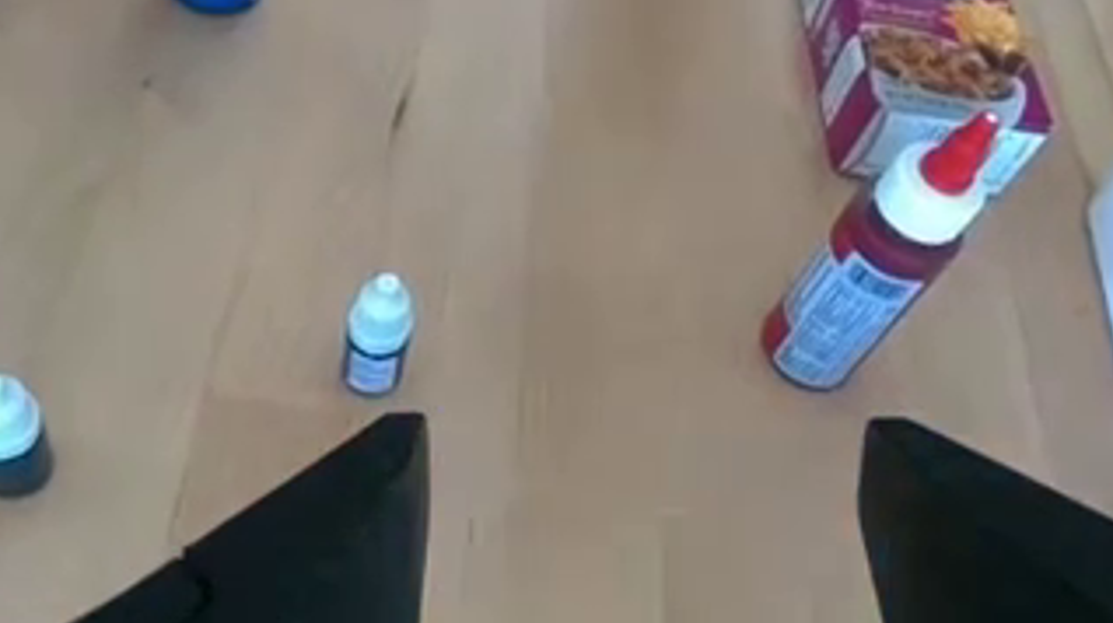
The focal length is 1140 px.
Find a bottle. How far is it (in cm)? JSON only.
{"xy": [894, 239], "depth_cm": 32.6}
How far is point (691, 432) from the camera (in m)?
0.367
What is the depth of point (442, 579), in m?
0.320
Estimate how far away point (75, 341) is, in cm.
33.6
